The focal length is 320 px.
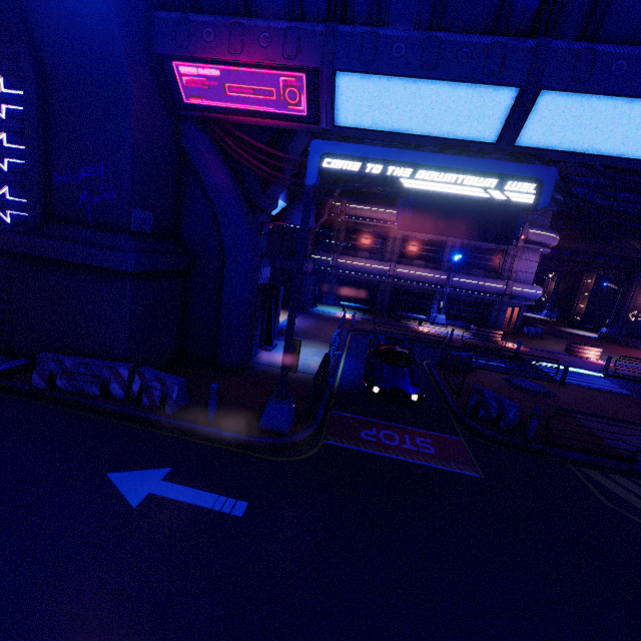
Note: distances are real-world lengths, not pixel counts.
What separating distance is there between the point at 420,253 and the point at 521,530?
24.6m

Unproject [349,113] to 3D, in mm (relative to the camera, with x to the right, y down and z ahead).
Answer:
(806, -5843, 9055)

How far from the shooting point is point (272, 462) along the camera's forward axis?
761 cm

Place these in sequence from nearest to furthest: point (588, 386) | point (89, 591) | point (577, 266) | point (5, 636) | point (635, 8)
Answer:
point (5, 636) < point (89, 591) < point (635, 8) < point (588, 386) < point (577, 266)

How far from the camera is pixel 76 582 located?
14.8ft

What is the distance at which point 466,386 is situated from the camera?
1421cm

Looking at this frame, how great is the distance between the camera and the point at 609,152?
848 cm

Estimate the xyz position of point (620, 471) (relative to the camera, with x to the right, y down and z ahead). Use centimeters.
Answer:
(899, 452, 960)

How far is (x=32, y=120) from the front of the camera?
28.6 feet

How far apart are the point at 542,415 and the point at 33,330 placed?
17.8m

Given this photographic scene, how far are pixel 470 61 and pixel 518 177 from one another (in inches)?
132

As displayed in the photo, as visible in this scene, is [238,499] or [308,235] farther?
[308,235]

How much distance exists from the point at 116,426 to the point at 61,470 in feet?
5.47

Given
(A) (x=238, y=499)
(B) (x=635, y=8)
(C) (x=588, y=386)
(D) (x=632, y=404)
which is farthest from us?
(C) (x=588, y=386)

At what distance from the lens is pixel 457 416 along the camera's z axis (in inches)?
446

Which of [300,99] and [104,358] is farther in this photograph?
[104,358]

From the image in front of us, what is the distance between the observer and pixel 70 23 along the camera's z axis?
7895 millimetres

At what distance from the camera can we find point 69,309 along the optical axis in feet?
31.1

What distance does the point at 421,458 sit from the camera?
8.69 meters

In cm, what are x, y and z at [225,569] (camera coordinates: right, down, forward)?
(-148, 388, 500)

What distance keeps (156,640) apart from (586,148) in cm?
1331

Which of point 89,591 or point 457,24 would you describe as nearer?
point 89,591

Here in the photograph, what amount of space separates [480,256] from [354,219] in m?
11.4
